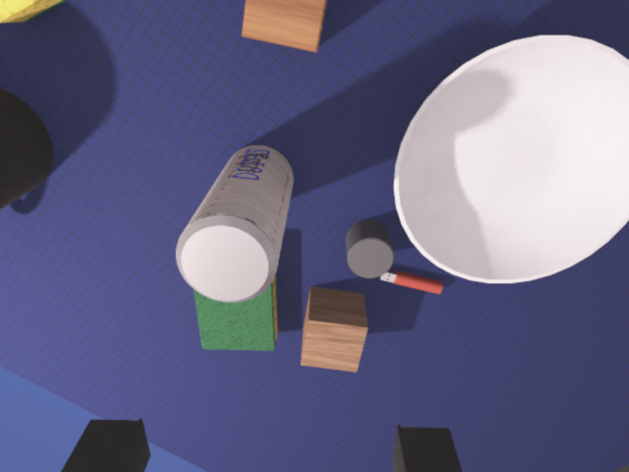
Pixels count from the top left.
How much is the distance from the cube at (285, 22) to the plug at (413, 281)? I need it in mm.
about 225 mm
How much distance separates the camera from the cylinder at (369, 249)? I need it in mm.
about 334 mm
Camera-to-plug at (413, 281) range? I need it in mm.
about 374 mm
